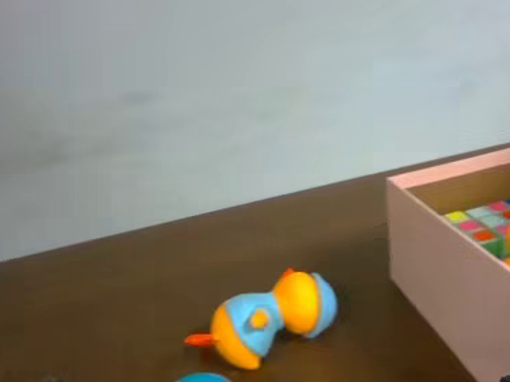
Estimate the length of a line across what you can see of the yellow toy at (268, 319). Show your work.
Real span ~ 10.1 cm
Endpoints: (216, 348), (329, 286)
Span in the image = sqrt((329 - 216)**2 + (348 - 286)**2) = 129 px
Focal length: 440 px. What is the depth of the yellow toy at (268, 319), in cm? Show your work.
Distance from the camera = focal length * real span / span in the image = 440 * 10.1 / 129 = 34.4 cm
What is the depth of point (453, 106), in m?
0.635
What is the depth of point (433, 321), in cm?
35.4
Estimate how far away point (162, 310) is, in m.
0.439
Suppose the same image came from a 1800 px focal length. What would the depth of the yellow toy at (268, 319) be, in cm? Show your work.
Distance from the camera = focal length * real span / span in the image = 1800 * 10.1 / 129 = 140.9 cm
